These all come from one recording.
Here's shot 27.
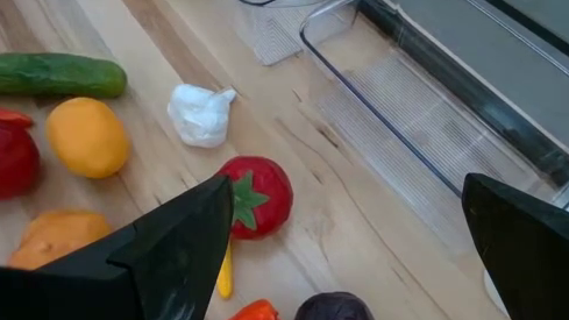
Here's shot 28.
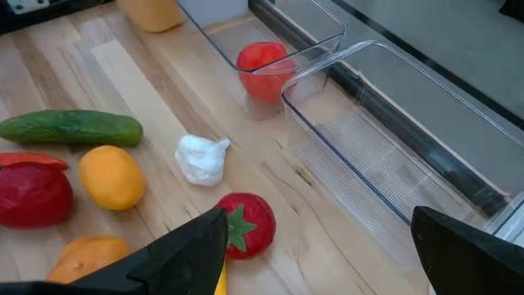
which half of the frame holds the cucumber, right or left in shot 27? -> left
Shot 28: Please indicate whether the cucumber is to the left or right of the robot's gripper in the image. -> left
